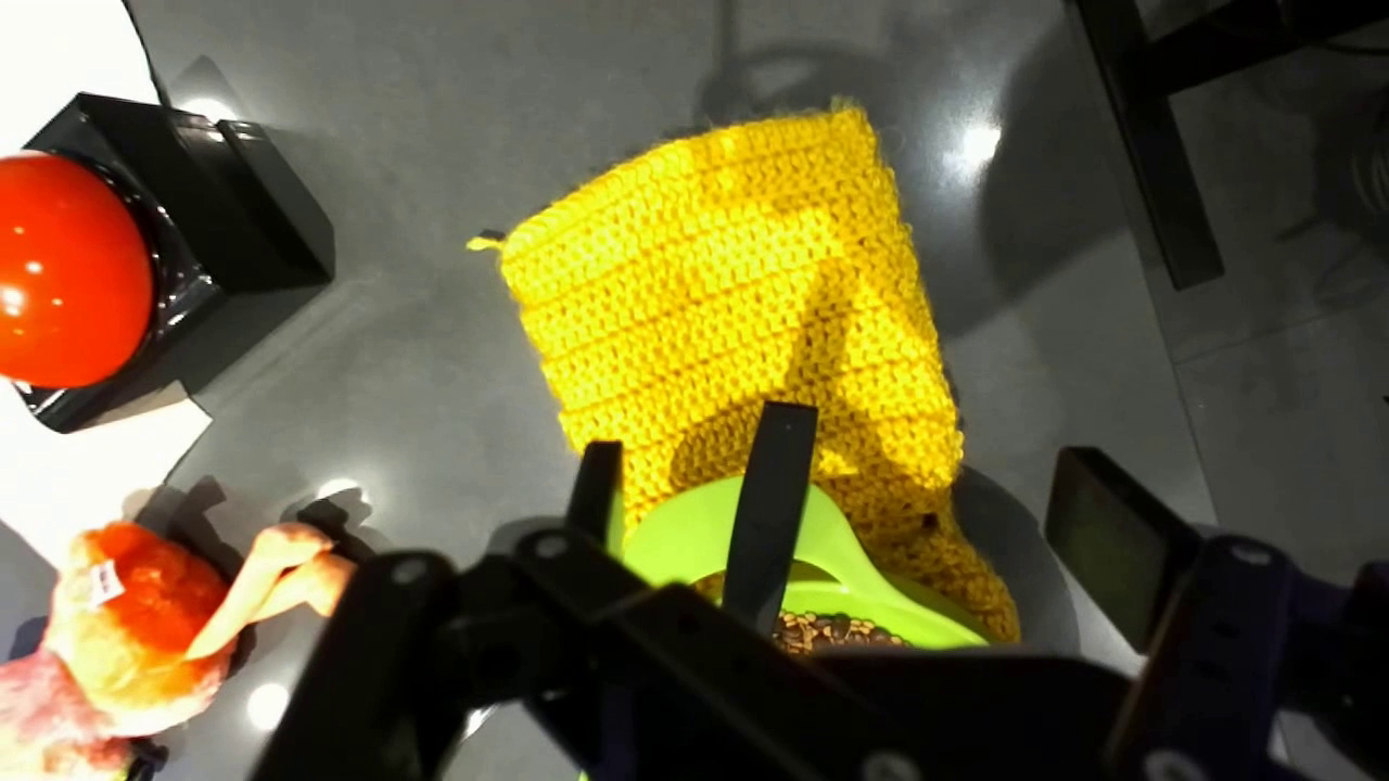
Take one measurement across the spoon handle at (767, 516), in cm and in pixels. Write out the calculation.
Real size ≈ 2.1 cm
Endpoints: (735, 509), (800, 524)
Apparent size = √((800 − 735)² + (524 − 509)²) = 67 px
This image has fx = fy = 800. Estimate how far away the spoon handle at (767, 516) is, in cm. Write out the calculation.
Distance from the camera = focal length × real size / apparent size = 800 × 2.1 / 67 = 25.1 cm
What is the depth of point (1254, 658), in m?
0.09
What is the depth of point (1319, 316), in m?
1.17
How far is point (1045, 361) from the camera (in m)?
0.34
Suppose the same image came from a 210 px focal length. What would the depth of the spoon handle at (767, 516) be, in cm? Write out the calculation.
Distance from the camera = focal length × real size / apparent size = 210 × 2.1 / 67 = 6.6 cm
